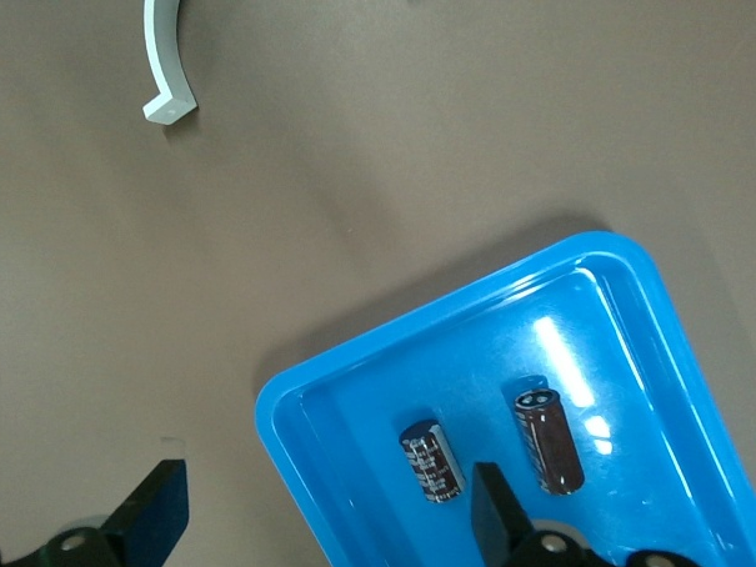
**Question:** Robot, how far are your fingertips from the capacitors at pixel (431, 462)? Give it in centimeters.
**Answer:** 15.8 cm.

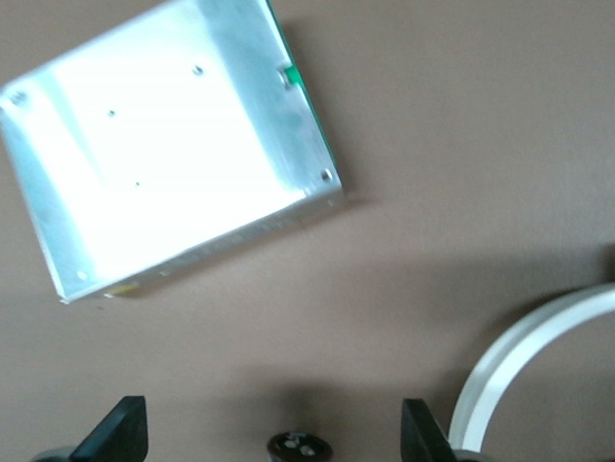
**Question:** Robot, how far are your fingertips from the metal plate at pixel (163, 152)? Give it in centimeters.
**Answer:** 11.7 cm.

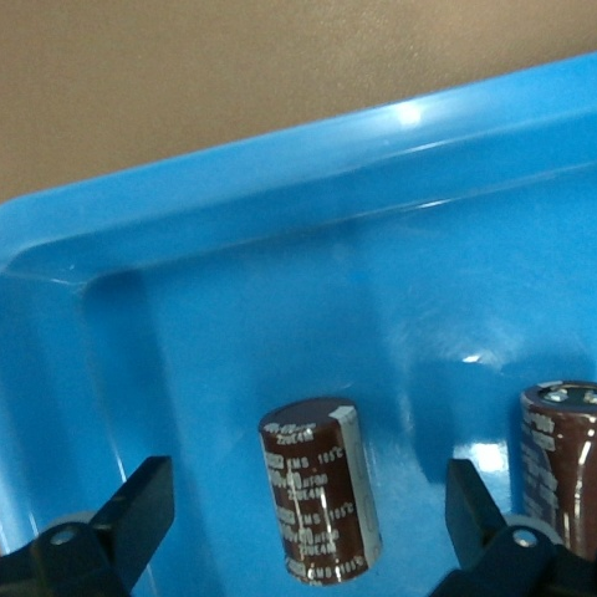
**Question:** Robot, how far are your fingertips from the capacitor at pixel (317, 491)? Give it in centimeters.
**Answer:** 3.8 cm.

